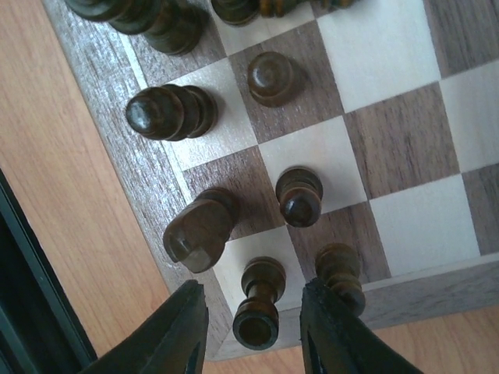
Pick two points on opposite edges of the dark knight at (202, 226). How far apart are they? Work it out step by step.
True span ≈ 1.6 cm
Endpoints: (178, 213), (227, 240)
Span in the image = √((227 − 178)² + (240 − 213)²) = 56 px
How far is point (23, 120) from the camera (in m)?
0.14
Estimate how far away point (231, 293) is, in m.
0.12
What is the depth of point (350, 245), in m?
0.11
